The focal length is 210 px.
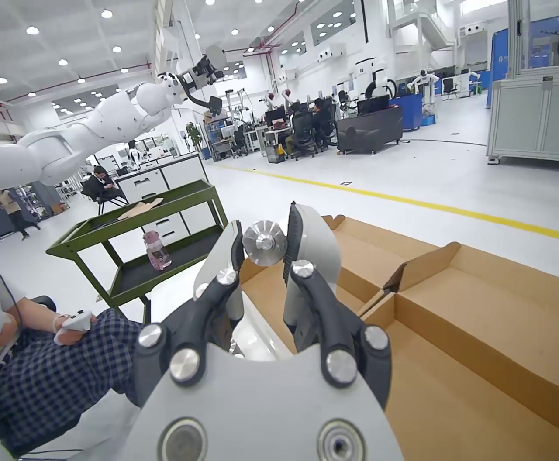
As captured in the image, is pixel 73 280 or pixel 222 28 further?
pixel 222 28

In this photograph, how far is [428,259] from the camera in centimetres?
39.5

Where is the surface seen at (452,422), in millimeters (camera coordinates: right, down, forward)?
(240, 264, 233)

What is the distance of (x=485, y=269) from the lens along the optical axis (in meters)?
0.391

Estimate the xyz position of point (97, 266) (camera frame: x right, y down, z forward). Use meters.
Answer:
(-1.978, 0.523, 2.323)

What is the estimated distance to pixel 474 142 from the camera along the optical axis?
241.0 cm

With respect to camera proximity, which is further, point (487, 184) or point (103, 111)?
point (487, 184)

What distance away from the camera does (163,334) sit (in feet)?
0.227

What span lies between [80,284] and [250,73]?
6085 millimetres

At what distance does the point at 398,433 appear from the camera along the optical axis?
0.802 ft

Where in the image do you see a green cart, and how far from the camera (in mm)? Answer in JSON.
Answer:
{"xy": [131, 243], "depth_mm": 2593}

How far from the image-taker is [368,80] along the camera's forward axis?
9.932 ft

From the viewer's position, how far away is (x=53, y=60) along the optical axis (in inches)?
150.63

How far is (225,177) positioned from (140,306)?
3.357 metres

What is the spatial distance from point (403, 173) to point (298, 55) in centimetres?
495.6

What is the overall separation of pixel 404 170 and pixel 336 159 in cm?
127.1

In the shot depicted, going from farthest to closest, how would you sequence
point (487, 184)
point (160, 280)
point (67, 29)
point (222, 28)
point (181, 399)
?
1. point (222, 28)
2. point (67, 29)
3. point (487, 184)
4. point (160, 280)
5. point (181, 399)

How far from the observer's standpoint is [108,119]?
20.76 inches
